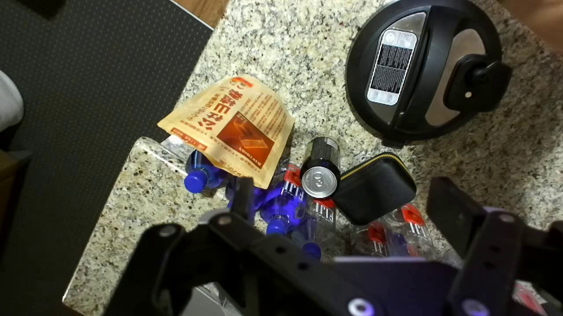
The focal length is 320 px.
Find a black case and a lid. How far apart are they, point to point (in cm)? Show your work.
Black case: pixel (376, 190), depth ≈ 58.7 cm
Lid: pixel (196, 178), depth ≈ 47.1 cm
Difference in the image plane ≈ 29.7 cm
Depth difference = 58.7 - 47.1 = 11.6 cm
Distance = √(difference in the image plane² + depth difference²) = √(29.7² + 11.6²) = 31.9 cm
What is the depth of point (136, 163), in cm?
55.8
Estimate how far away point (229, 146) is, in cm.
42.9
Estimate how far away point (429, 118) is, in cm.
49.9
